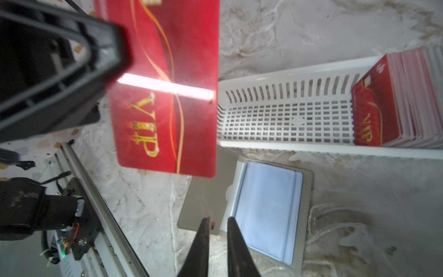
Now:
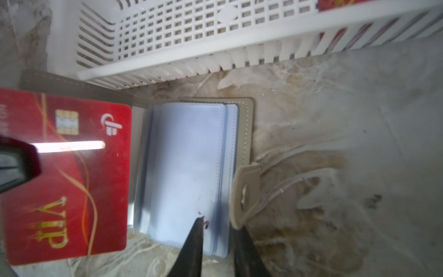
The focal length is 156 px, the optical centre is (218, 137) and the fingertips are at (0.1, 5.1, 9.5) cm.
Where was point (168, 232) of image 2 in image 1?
[252, 240]
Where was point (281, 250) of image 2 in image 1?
[328, 269]
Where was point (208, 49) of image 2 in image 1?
[285, 147]
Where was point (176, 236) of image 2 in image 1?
[259, 244]
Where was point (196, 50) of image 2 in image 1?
[277, 146]
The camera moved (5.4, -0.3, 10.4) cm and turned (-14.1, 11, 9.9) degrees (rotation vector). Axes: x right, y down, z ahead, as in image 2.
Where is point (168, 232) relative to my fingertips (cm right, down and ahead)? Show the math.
In image 1: (252, 240)
Lens distortion: small
Without the rotation = (252, 240) rotated by (14.1, -11, -9.9) degrees = (231, 186)
Parallax in x = 231 - 168 = 63 px
Pixels from centre = 231 - 218 = 13 px
Depth = (focal length * move right - pixels from centre * move ahead) / parallax = (156 * 5.4 - 13 * 10.4) / 63 = (842.4 - 135.2) / 63 = 707.2 / 63 = 11.2 cm
Right of the camera: about -3.6 cm
Down from the camera: about 6.4 cm
Offset = (right, down, depth) - fingertips = (-3.6, 6.4, 11.2) - (0.1, 5.1, 9.5) = (-3.7, 1.3, 1.7) cm
Would closing now pinch that exact spot? no
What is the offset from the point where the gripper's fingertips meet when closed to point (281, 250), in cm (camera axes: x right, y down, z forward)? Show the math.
In image 1: (328, 269)
Lens distortion: small
Without the rotation = (328, 269) rotated by (14.1, -11, -9.9) degrees = (290, 191)
Parallax in y = 191 - 250 = -59 px
Pixels from centre = 191 - 137 = 54 px
Depth = (focal length * move down - pixels from centre * move ahead) / parallax = (156 * (-0.3) - 54 * 10.4) / (-59) = (-46.8 - 561.6) / (-59) = -608.4 / (-59) = 10.3 cm
Right of the camera: about 4.2 cm
Down from the camera: about 7.0 cm
Offset = (right, down, depth) - fingertips = (4.2, 7.0, 10.3) - (0.1, 5.1, 9.5) = (4.1, 1.9, 0.8) cm
Would closing now pinch that exact spot? no
